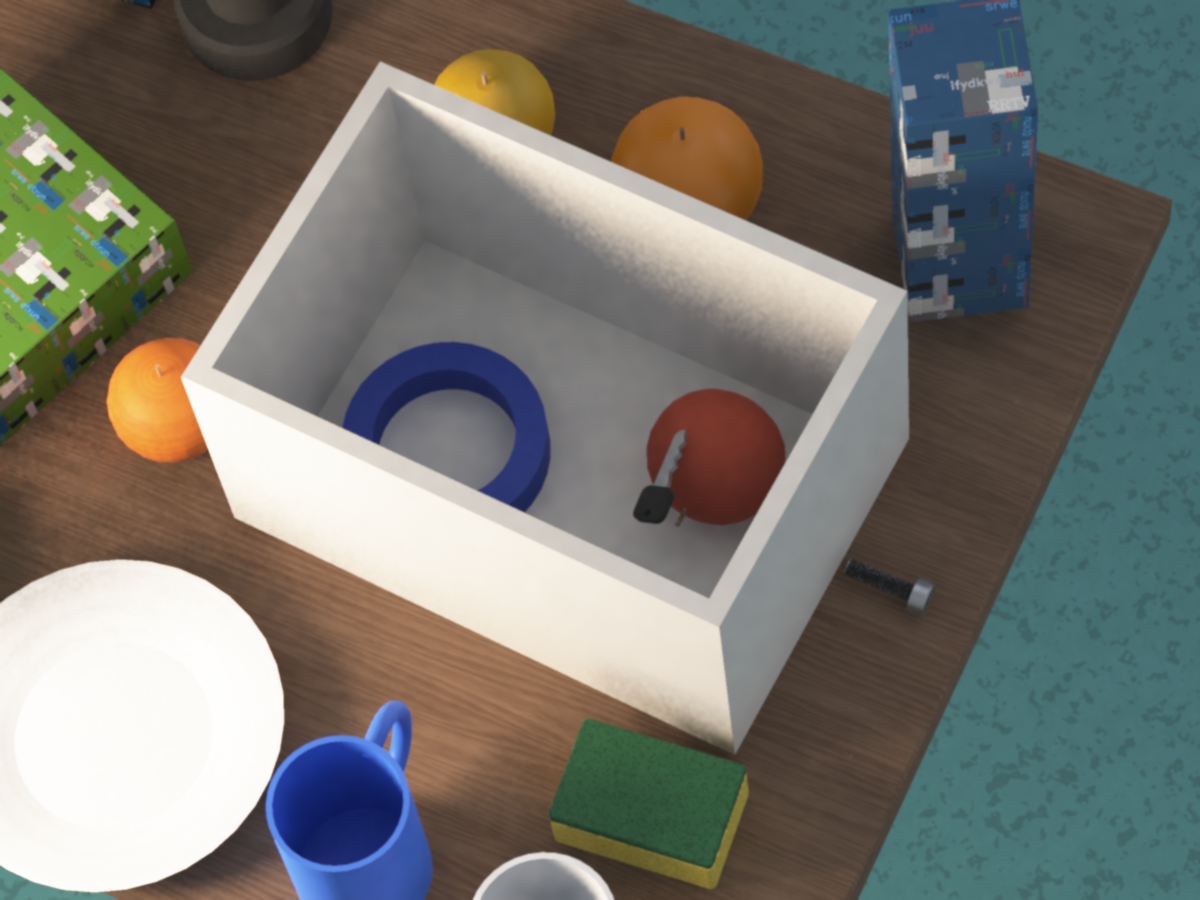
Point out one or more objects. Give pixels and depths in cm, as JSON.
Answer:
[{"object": "plate", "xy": [129, 724], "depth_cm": 210.5}, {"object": "bolt", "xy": [894, 585], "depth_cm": 209.6}]

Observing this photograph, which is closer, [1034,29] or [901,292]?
[901,292]

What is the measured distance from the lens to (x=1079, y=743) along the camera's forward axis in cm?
303.1

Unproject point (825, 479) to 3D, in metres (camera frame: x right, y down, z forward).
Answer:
(0.111, 0.015, 2.001)

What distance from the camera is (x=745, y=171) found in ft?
7.07

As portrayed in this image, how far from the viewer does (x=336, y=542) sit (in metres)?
2.10

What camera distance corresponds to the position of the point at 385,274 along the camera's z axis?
2.18 metres

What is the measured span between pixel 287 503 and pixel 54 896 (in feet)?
3.38

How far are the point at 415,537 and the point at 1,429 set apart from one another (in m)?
0.27

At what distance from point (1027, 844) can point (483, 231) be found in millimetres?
1006

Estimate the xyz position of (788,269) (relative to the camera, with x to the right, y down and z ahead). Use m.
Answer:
(0.094, -0.090, 2.012)

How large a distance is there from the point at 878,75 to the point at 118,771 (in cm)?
136.9

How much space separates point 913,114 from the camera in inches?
78.13

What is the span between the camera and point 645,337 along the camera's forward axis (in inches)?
85.69

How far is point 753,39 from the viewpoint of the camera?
3.31 metres

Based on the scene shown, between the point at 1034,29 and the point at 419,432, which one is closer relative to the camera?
the point at 419,432

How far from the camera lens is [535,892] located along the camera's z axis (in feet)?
6.50

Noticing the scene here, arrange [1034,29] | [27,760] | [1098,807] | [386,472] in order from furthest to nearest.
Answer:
[1034,29], [1098,807], [27,760], [386,472]
